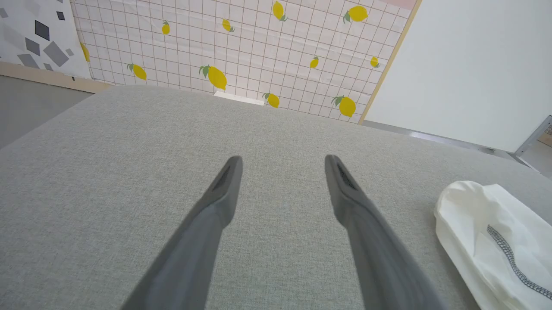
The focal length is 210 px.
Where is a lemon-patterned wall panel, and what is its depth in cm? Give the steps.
Location: (258, 51)
Edge pixels: (90, 61), (388, 61)
Span in the image = 388 - 90 = 298 px
Real span ~ 126.7 cm
Depth = focal length * real span / span in the image = 210 * 126.7 / 298 = 89.3 cm
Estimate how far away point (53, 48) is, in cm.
86.1
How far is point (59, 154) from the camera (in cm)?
25.3
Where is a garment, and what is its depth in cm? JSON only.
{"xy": [496, 232], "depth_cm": 20.7}
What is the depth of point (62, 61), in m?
0.90
